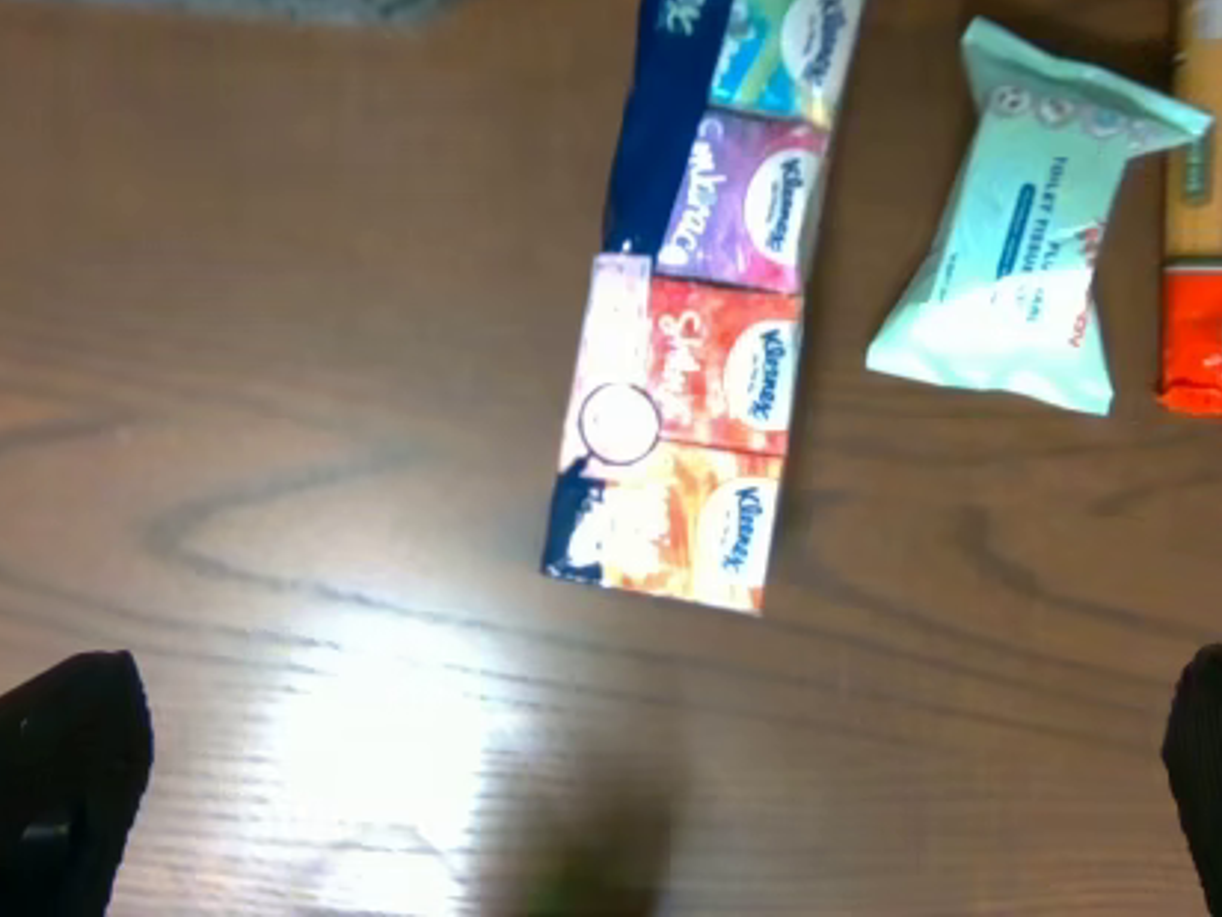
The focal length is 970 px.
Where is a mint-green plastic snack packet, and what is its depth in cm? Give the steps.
Pixel: (989, 327)
Edge pixels: (992, 391), (1090, 67)
Apparent size = √((1090 - 992)² + (391 - 67)²) = 338 px
Physical size ≈ 11.8 cm
Depth = focal length · physical size / apparent size = 970 · 11.8 / 338 = 33.9 cm
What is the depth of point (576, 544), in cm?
32.3
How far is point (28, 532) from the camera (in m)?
0.371
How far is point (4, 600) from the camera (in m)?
0.372
